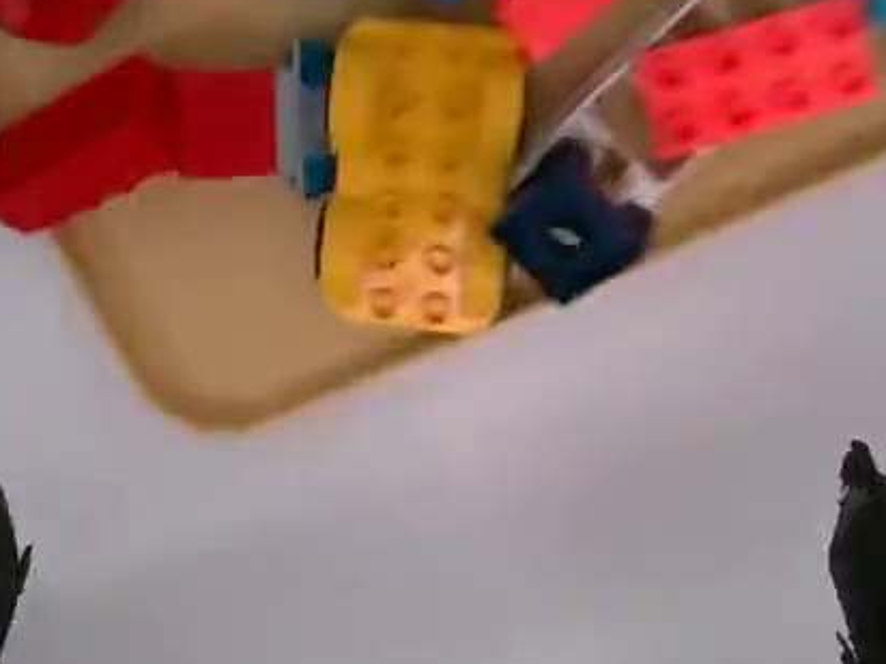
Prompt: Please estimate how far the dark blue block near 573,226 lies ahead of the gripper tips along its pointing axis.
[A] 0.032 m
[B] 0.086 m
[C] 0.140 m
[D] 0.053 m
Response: [C] 0.140 m

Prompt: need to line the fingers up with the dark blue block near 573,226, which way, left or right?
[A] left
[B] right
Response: [B] right

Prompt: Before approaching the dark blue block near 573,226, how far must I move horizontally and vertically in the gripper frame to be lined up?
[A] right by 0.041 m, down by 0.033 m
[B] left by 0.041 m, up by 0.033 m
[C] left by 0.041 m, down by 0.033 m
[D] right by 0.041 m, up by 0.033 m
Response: [A] right by 0.041 m, down by 0.033 m

